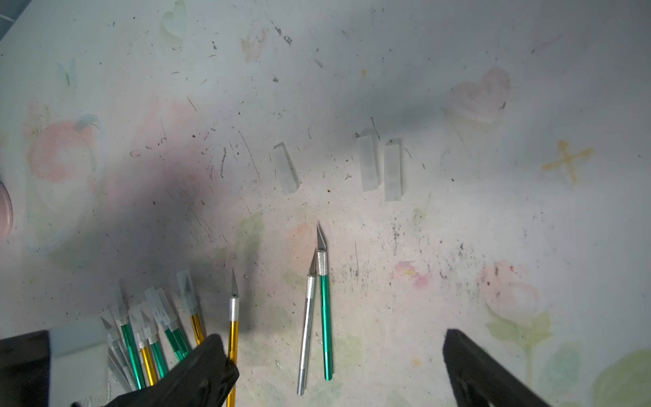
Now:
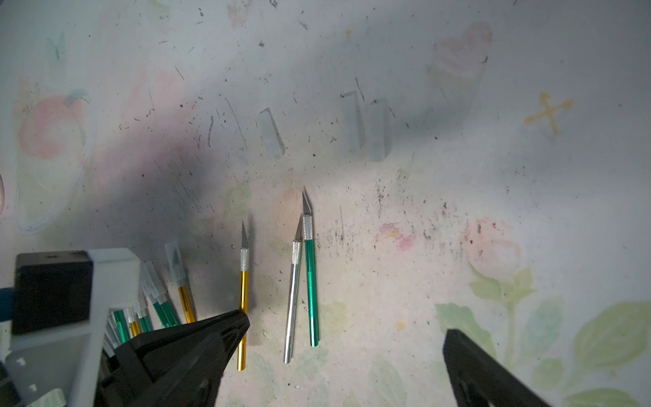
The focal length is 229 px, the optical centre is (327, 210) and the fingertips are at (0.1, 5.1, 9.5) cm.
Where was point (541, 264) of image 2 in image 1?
[559, 308]
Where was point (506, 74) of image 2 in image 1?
[523, 120]
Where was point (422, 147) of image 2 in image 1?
[439, 188]
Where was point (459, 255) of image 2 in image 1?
[476, 296]
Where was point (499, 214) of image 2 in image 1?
[516, 257]
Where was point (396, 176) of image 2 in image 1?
[412, 215]
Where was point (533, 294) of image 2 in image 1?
[551, 338]
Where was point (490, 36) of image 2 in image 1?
[508, 83]
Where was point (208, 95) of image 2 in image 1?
[221, 127]
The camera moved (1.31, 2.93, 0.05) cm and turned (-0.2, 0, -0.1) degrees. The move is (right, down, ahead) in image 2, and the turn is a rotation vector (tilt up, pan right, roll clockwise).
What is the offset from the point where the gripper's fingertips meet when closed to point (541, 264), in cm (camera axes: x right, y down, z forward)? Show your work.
In image 1: (559, 308)
Lens distortion: small
Corrected for the turn = (559, 308) rotated by (0.2, 0, 0.1) degrees = (558, 307)
Shift in y = 307 - 264 = 43 px
Pixels from centre = 307 - 210 = 97 px
Depth = (focal length * move down - pixels from centre * move ahead) / shift = (229 * 2.93 - 97 * 0.05) / 43 = (670.97 - 4.85) / 43 = 666.12 / 43 = 15.5 cm
Right of the camera ≈ 14.5 cm
Down from the camera ≈ 3.3 cm
Offset = (right, down, depth) - fingertips = (14.5, 3.3, 15.5) - (0.1, 5.1, 9.5) = (14.4, -1.8, 6.0) cm
Between the fingers? no
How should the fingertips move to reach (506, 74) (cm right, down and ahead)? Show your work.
In image 1: (523, 120)
Lens distortion: small
Corrected for the turn = (523, 120) rotated by (0.2, 0, 0.1) degrees = (523, 119)
Shift in y = 119 - 74 = 45 px
Pixels from centre = 119 - 210 = -91 px
Depth = (focal length * move down - pixels from centre * move ahead) / shift = (229 * 2.93 - (-91) * 0.05) / 45 = (670.97 - (-4.55)) / 45 = 675.52 / 45 = 15.0 cm
Right of the camera ≈ 11.7 cm
Down from the camera ≈ -8.4 cm
Offset = (right, down, depth) - fingertips = (11.7, -8.4, 15.0) - (0.1, 5.1, 9.5) = (11.6, -13.5, 5.5) cm
Between the fingers? no
